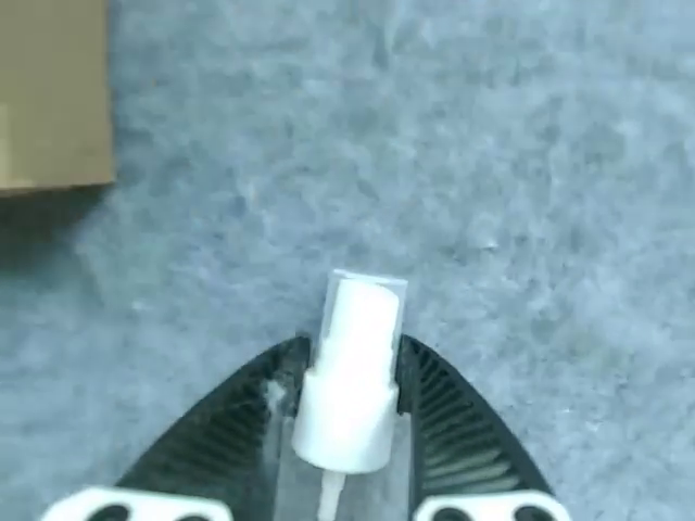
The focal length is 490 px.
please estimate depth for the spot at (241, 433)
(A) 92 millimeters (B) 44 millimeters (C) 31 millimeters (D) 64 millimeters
(A)

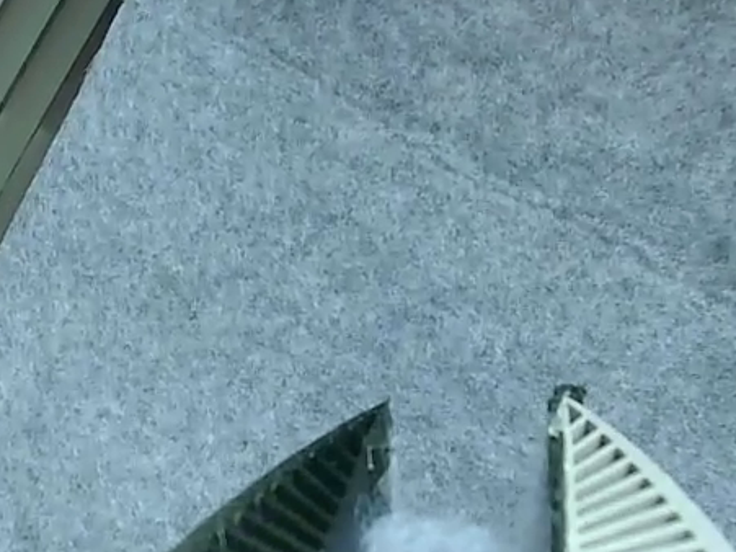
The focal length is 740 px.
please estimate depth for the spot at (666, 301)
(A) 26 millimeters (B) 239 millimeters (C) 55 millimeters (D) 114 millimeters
(B)

